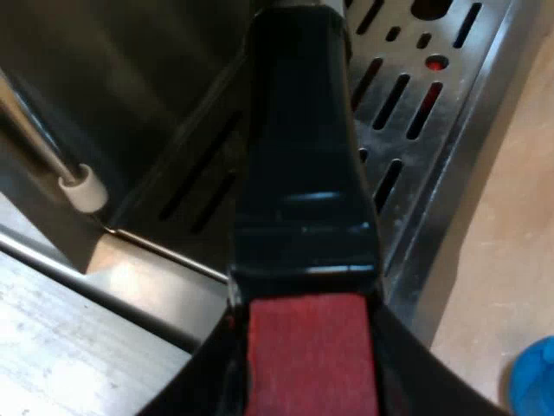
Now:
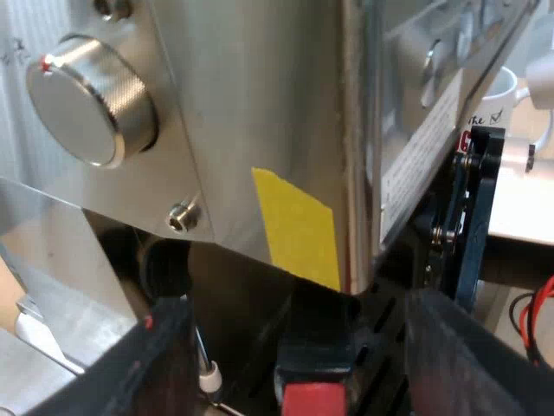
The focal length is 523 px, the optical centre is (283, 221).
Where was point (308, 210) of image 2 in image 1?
out of view
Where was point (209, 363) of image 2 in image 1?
[74, 167]
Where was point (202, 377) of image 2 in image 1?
[65, 187]
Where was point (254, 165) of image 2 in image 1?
out of view
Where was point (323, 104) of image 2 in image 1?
out of view
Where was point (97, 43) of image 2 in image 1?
out of view
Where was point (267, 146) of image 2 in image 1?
out of view
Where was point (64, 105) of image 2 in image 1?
out of view
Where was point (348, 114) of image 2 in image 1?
out of view
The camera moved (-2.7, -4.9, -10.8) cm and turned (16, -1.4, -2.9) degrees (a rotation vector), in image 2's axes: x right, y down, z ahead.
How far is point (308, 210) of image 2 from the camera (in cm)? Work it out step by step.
Match in image 1: out of view, so can't triangulate
Estimated depth ~ 14.6 cm
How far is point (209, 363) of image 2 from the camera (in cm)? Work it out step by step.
Match in image 1: (74, 167)
Lens distortion: small
Without the rotation = (74, 167) rotated by (-16, 1.4, 2.9) degrees = (86, 304)
Shift in x = 86 - 209 = -123 px
Pixels from centre = 86 - 283 = -197 px
Depth = (focal length * move right - pixels from centre * move ahead) / shift = (523 * (-2.7) - (-197) * (-10.8)) / (-123) = (-1412.1 - 2127.6) / (-123) = -3539.7 / (-123) = 28.8 cm
